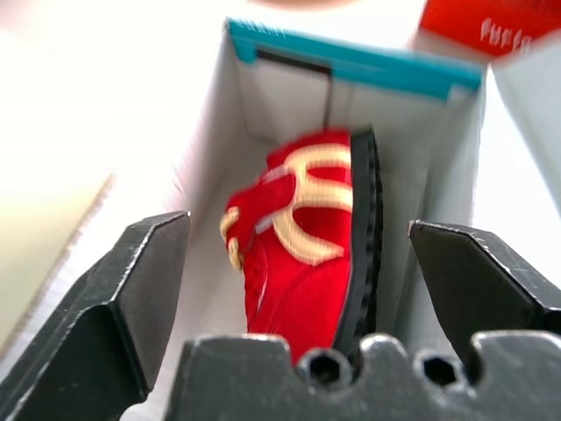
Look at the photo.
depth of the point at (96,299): 5.7 cm.
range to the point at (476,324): 7.2 cm.
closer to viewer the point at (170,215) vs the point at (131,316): The point at (131,316).
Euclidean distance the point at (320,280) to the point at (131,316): 10.9 cm.
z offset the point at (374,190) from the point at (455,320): 9.5 cm.
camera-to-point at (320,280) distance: 15.9 cm.
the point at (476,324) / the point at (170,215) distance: 7.6 cm.
